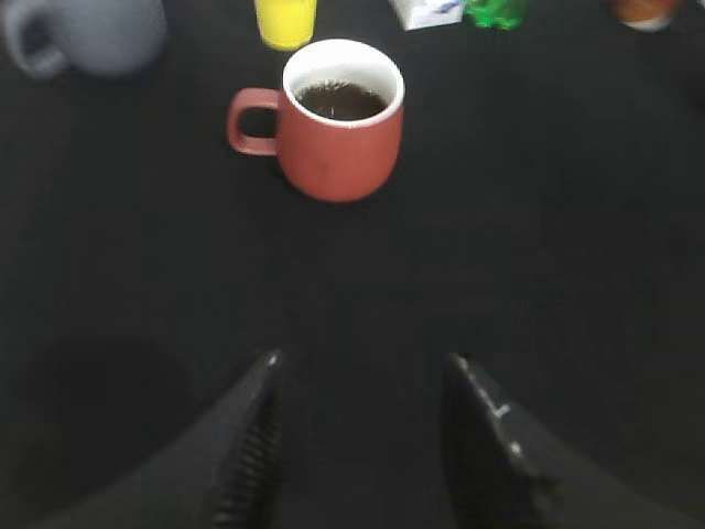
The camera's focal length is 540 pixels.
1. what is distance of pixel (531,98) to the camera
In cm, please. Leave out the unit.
47.0
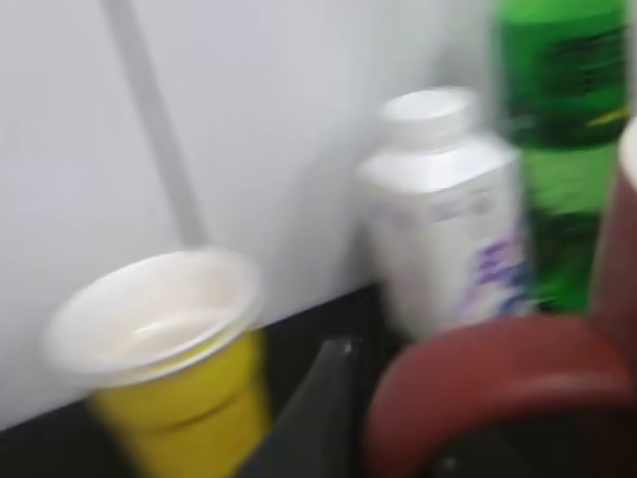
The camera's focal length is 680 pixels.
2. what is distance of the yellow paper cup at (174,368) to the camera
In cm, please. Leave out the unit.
23.2
